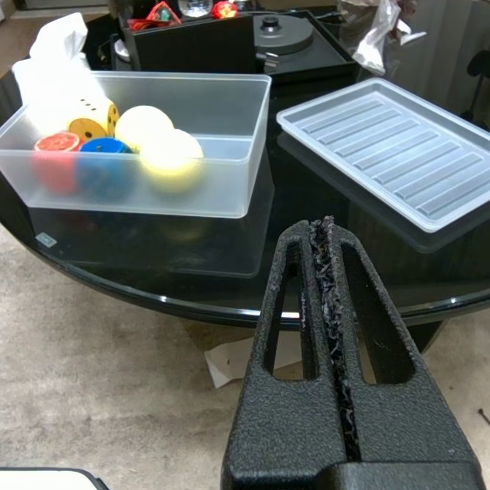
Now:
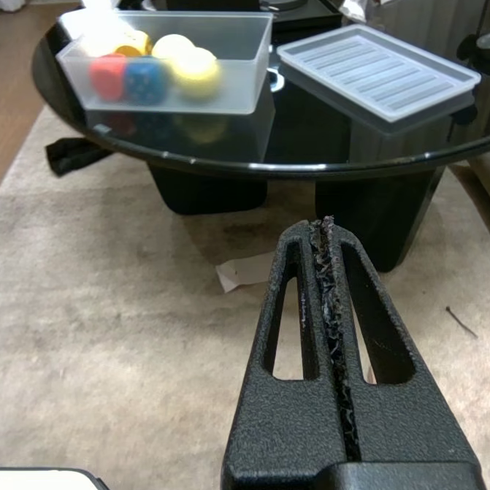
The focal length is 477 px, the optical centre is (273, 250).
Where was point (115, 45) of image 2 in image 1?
[70, 118]
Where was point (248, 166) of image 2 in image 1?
[237, 310]
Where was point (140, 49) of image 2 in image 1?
[102, 123]
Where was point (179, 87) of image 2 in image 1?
[148, 182]
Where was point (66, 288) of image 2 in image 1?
[27, 380]
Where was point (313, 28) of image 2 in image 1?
[320, 79]
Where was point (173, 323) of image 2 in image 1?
[153, 431]
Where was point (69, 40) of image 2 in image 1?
[20, 98]
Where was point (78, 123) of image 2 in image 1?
[21, 222]
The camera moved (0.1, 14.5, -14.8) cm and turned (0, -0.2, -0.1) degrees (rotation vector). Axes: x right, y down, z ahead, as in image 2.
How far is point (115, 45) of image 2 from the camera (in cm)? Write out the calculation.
Same point in image 1: (70, 118)
Lens distortion: small
With the camera's turn undone = (70, 118) rotated by (0, 0.2, 0.1) degrees = (72, 118)
Disparity in y = 118 - 45 = 73 px
Pixels from centre = 118 - 250 = -132 px
Depth = (focal length * move down - pixels from centre * move ahead) / disparity = (477 * 14.5 - (-132) * (-14.8)) / 73 = (6916.5 - 1953.6) / 73 = 4962.9 / 73 = 68.0 cm
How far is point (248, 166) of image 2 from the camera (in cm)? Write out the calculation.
Same point in image 1: (237, 310)
Lens distortion: small
With the camera's turn undone = (237, 310) rotated by (0, 0.2, 0.1) degrees = (239, 310)
Disparity in y = 310 - 166 = 144 px
Pixels from centre = 310 - 250 = 60 px
Depth = (focal length * move down - pixels from centre * move ahead) / disparity = (477 * 14.5 - 60 * (-14.8)) / 144 = (6916.5 - (-888)) / 144 = 7804.5 / 144 = 54.2 cm
